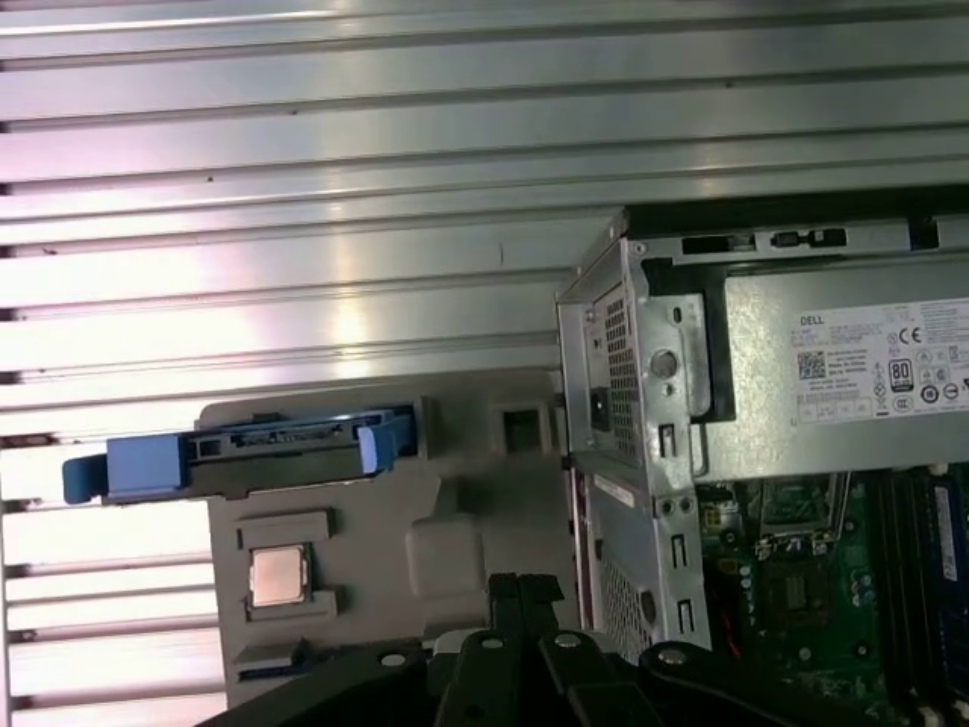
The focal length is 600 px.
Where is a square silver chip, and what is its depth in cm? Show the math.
Location: (280, 568)
Edges: (250, 576), (308, 576)
Size in the image = 308 - 250 = 58 px
Real size ~ 3.4 cm
Distance from the camera = focal length * real size / size in the image = 600 * 3.4 / 58 = 35.2 cm
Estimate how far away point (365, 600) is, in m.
0.36
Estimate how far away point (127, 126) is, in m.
0.38
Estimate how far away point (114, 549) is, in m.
0.37
